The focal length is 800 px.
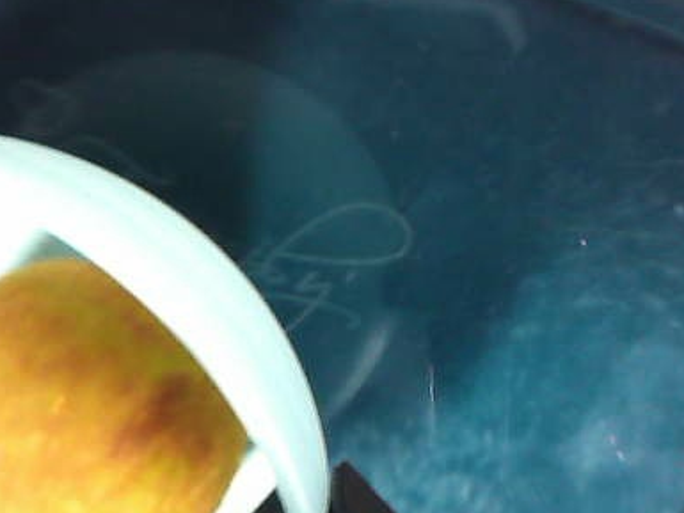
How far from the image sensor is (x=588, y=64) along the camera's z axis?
0.483 ft

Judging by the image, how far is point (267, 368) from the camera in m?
0.100

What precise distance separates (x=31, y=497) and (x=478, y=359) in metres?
0.090

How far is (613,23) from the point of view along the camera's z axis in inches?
5.66

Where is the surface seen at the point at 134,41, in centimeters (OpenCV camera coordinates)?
(-4.0, -4.1, 15.4)

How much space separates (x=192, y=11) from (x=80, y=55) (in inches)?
0.94

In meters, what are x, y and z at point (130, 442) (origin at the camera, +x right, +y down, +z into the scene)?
(-0.031, 0.027, 0.116)

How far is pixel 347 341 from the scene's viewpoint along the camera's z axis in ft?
0.543

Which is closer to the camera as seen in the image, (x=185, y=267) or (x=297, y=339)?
(x=185, y=267)

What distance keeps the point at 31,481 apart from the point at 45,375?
0.050 ft

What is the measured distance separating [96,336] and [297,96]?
62mm

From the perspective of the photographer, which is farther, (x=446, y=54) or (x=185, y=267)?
(x=446, y=54)

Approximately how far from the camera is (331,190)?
158mm

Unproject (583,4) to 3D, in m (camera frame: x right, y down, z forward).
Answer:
(0.042, -0.044, 0.143)

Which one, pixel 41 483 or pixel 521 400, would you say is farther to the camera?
pixel 521 400

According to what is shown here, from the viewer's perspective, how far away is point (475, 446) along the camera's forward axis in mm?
169

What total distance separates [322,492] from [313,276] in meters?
0.066

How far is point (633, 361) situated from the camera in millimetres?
160

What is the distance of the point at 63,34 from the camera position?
15.5 cm

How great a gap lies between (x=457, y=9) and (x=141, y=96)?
6.2cm

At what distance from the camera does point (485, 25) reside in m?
0.147
